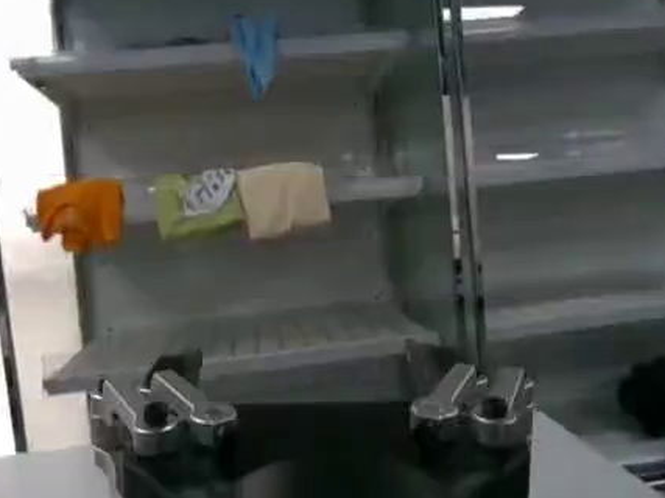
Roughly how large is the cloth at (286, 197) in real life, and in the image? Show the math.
True size ~ 18.9 cm
Edge pixels: (244, 206), (326, 190)
Apparent size = sqrt((326 - 244)**2 + (206 - 190)**2) = 84 px
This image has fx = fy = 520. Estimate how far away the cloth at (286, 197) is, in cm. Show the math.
Distance = focal length * true size / apparent size = 520 * 18.9 / 84 = 117.0 cm
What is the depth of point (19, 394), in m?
1.04
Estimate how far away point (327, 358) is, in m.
1.17
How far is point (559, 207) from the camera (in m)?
1.60
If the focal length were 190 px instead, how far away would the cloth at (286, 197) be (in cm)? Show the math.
Distance = focal length * true size / apparent size = 190 * 18.9 / 84 = 42.7 cm
